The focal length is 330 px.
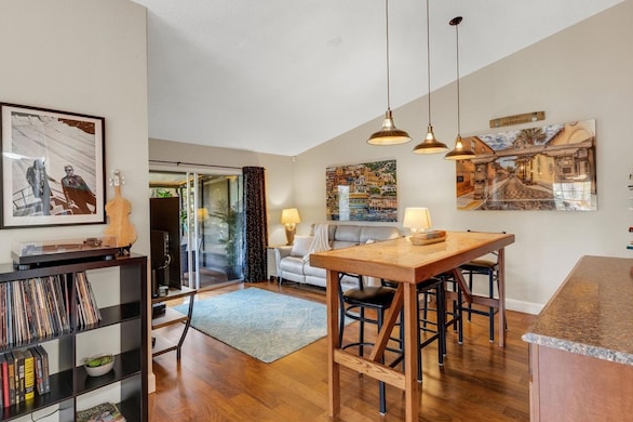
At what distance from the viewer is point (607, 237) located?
3.47m

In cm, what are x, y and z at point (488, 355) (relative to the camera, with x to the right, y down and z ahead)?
(152, 127, 296)

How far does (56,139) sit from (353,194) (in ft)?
13.9

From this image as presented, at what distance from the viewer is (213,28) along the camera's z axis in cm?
277

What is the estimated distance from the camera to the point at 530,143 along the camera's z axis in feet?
12.6

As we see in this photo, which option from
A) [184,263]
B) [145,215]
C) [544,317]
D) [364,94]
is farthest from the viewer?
[184,263]

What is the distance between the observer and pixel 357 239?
5.37 metres

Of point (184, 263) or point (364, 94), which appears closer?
point (364, 94)

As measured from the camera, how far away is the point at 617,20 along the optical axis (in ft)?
10.9

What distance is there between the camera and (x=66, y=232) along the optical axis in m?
2.10

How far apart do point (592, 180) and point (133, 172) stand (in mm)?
4384

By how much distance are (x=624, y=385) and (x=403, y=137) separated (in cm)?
181

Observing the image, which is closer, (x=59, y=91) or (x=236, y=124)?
(x=59, y=91)

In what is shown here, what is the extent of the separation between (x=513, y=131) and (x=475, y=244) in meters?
2.17

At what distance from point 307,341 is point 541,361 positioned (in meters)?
2.62

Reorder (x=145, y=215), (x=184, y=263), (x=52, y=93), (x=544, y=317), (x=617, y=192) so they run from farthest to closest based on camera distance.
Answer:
1. (x=184, y=263)
2. (x=617, y=192)
3. (x=145, y=215)
4. (x=52, y=93)
5. (x=544, y=317)

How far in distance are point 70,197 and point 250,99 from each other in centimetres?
249

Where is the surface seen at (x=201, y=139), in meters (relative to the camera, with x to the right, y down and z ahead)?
(-1.74, -1.09, 4.97)

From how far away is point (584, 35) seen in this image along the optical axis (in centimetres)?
349

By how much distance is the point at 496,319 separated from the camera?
3758 millimetres

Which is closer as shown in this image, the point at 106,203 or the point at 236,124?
the point at 106,203

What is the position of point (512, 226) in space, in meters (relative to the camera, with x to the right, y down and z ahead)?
(2.39, 0.19, 4.04)

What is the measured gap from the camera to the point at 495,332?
136 inches
